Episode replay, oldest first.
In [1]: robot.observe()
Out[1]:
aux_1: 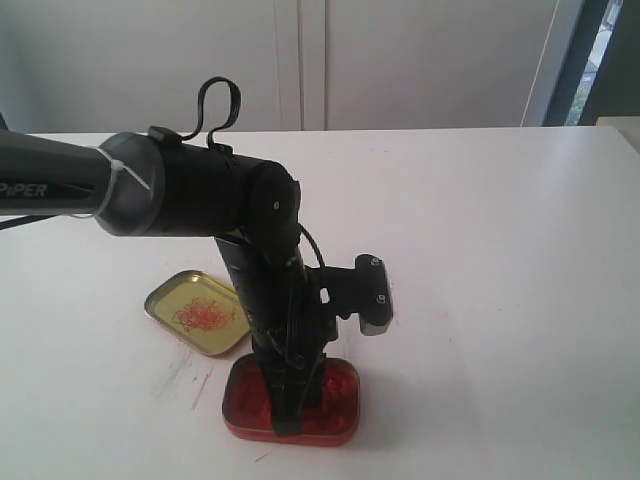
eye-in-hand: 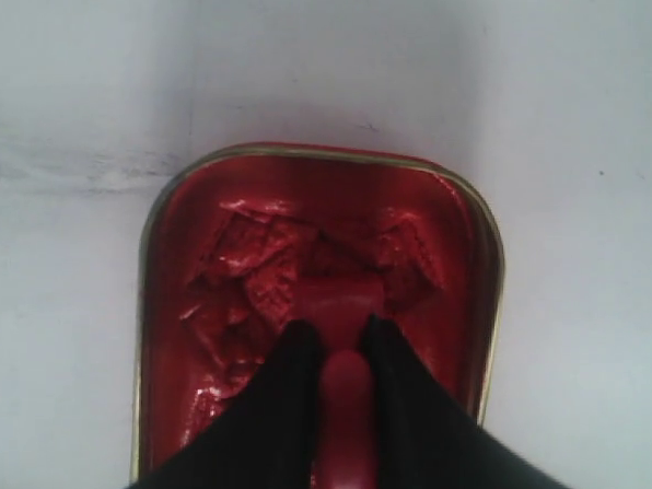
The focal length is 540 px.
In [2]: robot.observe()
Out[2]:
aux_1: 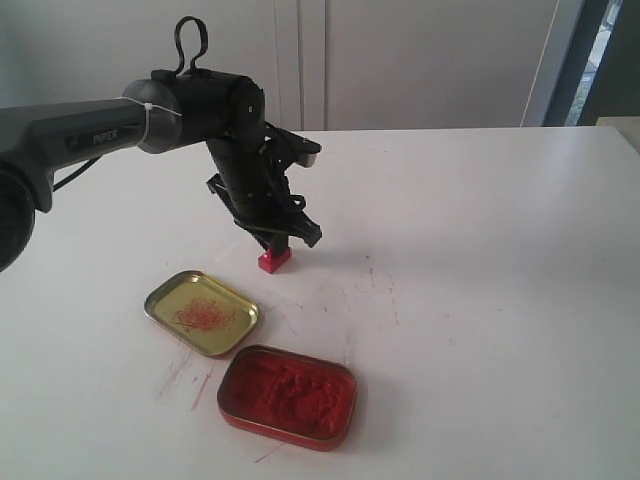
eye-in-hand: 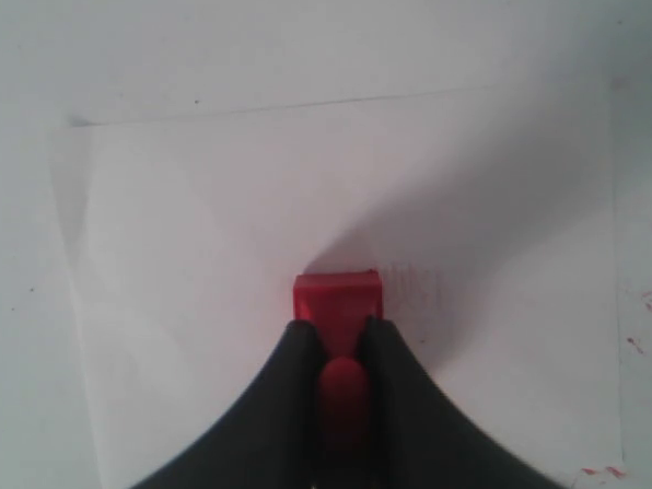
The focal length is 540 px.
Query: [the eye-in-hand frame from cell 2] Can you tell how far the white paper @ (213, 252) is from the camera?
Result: Roughly 12.7 cm.
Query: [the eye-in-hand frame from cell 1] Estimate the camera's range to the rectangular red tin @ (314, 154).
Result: That's 13.1 cm.
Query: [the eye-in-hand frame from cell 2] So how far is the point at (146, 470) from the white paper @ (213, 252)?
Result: The distance is about 5.8 cm.
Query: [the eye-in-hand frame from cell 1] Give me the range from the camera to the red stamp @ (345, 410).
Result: Depth: 10.5 cm.
